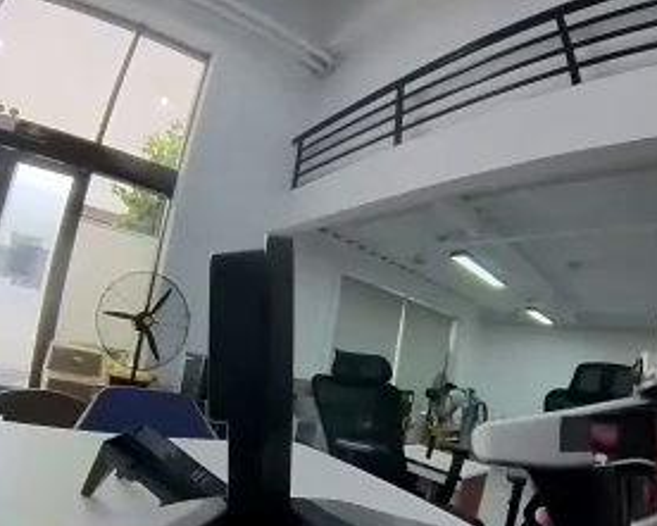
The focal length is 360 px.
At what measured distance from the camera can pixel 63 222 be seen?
2.96 m

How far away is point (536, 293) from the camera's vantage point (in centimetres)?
519.6

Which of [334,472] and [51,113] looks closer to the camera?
[334,472]

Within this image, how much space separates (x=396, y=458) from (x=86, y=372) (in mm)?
2617

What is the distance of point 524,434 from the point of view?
0.587ft

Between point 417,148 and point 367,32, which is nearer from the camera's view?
point 417,148

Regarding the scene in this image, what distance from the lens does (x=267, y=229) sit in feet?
13.81

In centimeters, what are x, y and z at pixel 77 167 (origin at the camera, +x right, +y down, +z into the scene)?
(-248.3, -106.4, 310.0)

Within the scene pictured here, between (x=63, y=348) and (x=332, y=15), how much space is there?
4.89m

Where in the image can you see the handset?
(251, 427)

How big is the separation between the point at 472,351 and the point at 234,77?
6.01 meters

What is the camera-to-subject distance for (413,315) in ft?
19.11

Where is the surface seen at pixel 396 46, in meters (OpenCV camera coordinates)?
(0.803, -2.400, 3.843)

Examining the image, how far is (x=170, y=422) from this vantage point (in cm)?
85.4

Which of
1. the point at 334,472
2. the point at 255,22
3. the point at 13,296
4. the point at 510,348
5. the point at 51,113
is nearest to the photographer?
the point at 334,472

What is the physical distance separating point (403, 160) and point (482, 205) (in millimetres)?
927

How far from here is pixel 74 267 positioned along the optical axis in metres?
3.00

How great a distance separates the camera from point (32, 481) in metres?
0.35
